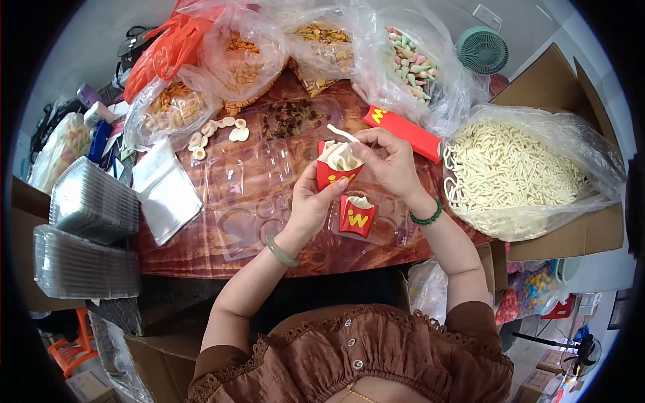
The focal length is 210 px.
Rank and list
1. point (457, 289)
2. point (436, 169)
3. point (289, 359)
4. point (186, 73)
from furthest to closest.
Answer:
1. point (436, 169)
2. point (186, 73)
3. point (457, 289)
4. point (289, 359)

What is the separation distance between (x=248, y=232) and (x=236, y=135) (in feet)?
0.77

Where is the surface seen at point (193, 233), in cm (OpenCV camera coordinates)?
(-30.9, 6.3, 40.0)

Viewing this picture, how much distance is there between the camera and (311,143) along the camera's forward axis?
1.536ft

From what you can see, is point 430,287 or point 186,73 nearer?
point 186,73

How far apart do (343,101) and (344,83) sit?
7.0 cm

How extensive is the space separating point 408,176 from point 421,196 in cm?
3.9

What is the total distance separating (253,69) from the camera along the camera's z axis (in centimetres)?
38.4

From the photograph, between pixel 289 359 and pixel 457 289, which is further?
pixel 457 289

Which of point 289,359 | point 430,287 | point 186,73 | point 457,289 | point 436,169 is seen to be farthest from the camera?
point 430,287

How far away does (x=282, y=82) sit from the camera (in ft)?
1.65

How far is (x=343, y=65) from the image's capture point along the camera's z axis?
17.47 inches

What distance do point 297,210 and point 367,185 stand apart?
216 millimetres

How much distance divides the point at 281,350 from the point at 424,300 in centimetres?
64.1

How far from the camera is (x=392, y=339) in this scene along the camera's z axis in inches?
8.43

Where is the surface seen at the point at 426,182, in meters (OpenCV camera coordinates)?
(0.258, -0.060, 0.490)

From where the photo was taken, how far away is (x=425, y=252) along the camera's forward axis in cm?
45.5

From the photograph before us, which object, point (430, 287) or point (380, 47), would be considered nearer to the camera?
point (380, 47)

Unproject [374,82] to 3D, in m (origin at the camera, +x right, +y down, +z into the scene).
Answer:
(0.113, -0.294, 0.418)

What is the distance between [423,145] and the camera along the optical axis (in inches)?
18.51

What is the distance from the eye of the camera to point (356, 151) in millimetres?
285

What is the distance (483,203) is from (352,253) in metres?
0.40

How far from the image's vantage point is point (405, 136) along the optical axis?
475mm
